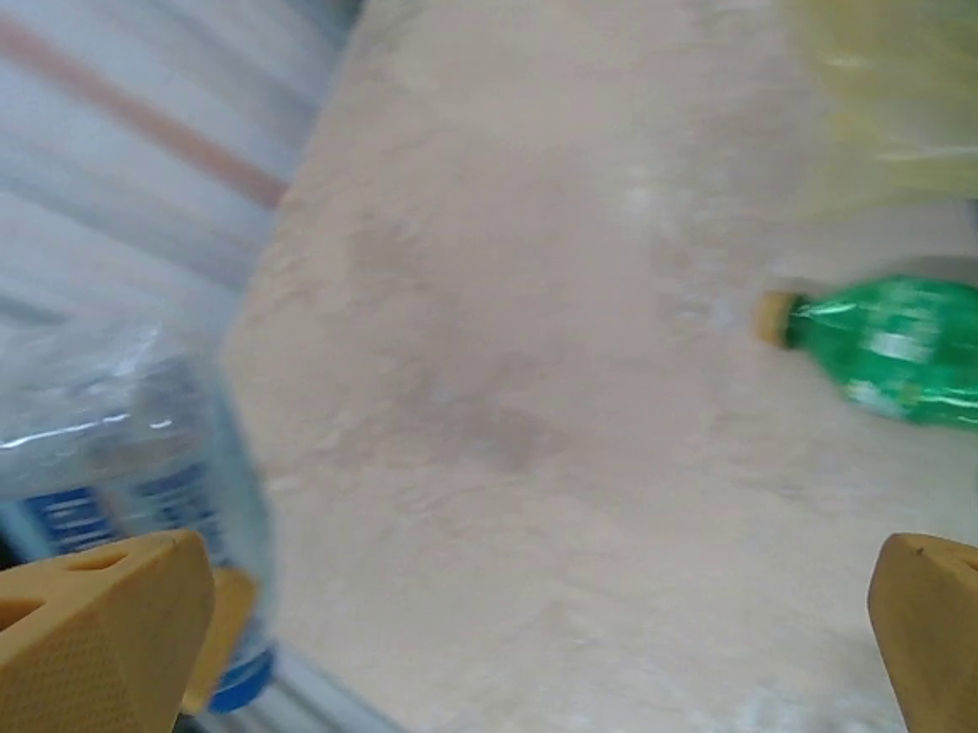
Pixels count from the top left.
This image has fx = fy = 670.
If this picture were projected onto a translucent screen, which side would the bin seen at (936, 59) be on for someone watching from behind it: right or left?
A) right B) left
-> B)
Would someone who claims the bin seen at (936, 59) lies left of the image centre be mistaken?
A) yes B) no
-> A)
